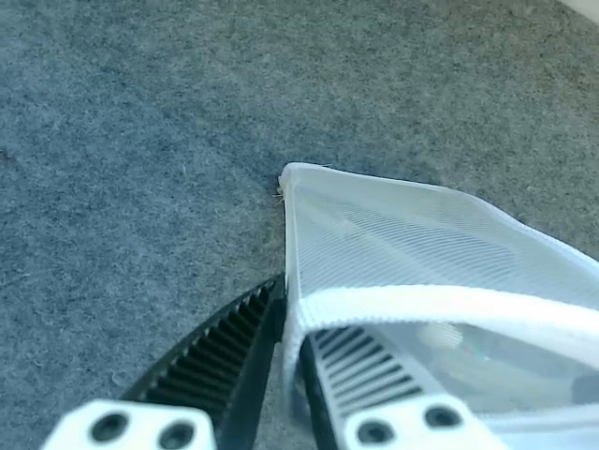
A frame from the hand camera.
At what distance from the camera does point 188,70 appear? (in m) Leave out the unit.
0.311

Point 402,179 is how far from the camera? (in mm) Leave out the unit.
308

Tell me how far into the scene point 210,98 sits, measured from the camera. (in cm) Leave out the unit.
30.6

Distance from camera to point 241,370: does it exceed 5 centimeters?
yes

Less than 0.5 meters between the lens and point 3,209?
yes

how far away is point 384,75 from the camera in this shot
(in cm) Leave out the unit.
33.5

